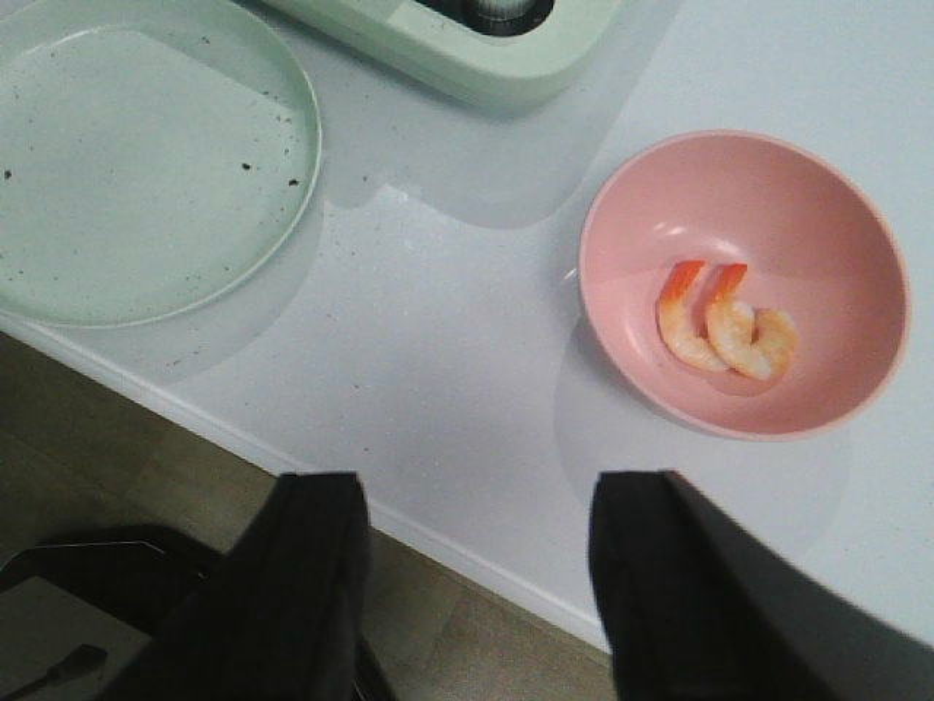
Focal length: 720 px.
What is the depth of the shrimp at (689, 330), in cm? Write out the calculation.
True span ≈ 5.0 cm
Endpoints: (675, 268), (698, 369)
Span in pixels = sqrt((698 - 675)^2 + (369 - 268)^2) = 104 px
Depth = focal length * true span / span in pixels = 720 * 5.0 / 104 = 34.6 cm
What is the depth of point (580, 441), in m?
0.328
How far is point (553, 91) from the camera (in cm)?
33.3
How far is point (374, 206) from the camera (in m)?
0.359
